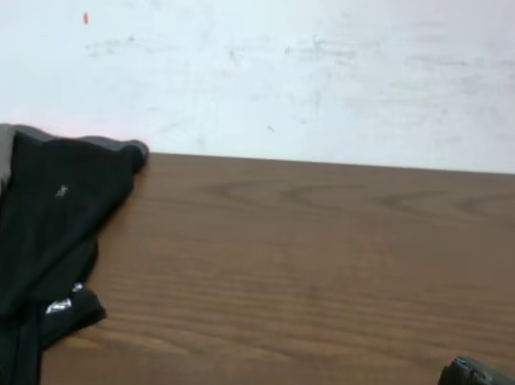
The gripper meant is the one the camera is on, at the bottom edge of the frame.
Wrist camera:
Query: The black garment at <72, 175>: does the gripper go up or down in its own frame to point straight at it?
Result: You'd move down.
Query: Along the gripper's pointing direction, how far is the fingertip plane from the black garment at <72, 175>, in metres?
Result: About 0.394 metres, forward only.
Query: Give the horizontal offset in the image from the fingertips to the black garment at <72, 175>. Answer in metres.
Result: Looks like 0.166 metres to the left.
